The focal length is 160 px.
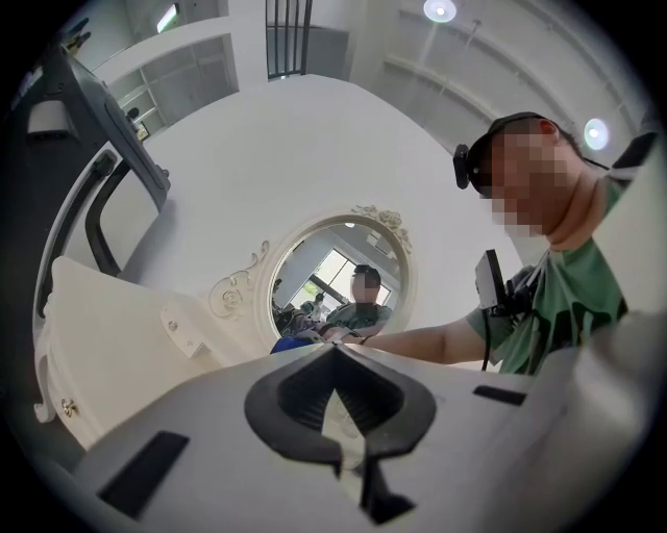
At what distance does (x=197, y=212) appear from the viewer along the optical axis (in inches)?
21.83

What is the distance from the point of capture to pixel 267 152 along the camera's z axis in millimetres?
718

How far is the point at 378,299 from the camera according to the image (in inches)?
23.13

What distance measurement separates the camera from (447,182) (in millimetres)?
901

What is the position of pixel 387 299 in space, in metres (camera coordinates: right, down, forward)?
(0.212, 0.128, 0.588)

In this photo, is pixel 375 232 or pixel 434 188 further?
pixel 434 188

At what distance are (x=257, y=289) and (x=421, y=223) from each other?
0.778 m

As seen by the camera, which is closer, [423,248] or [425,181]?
[423,248]

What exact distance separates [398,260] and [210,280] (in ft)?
2.414

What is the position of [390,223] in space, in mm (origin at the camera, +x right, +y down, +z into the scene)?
(245, -185, 636)

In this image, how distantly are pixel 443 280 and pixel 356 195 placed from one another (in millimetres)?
558

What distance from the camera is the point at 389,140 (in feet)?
3.128

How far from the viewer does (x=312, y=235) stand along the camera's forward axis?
621mm

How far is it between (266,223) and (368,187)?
50.9 cm

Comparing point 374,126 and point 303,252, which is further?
point 374,126

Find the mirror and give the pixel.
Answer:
(340, 275)

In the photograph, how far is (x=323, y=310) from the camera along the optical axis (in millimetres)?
553

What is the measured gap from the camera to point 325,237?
0.633m
